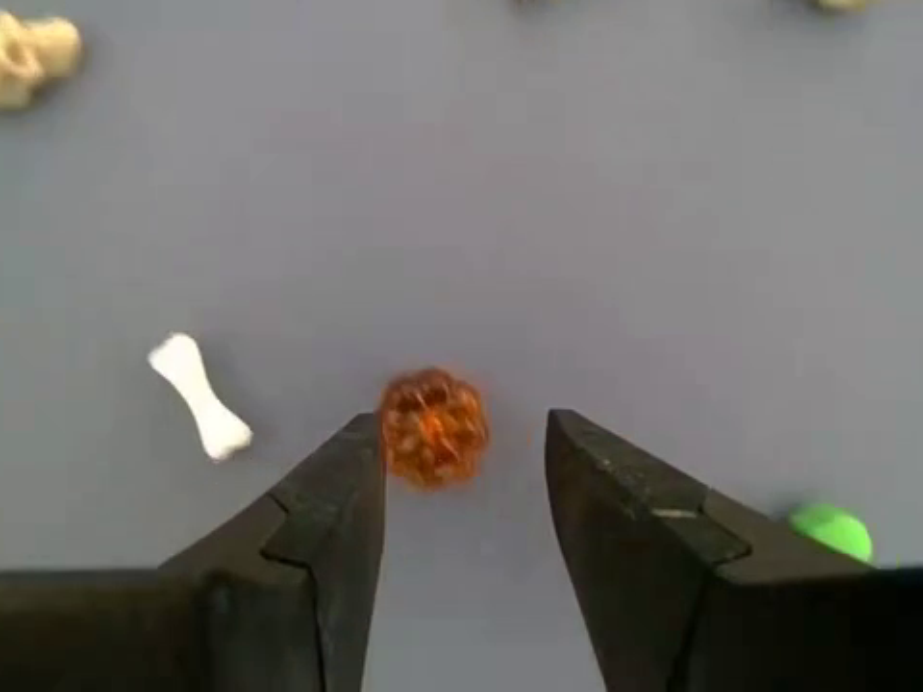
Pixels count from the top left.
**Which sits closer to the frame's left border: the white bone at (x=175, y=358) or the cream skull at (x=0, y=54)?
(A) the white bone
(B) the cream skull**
(B) the cream skull

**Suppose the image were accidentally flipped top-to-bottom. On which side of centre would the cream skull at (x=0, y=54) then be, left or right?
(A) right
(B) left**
(B) left

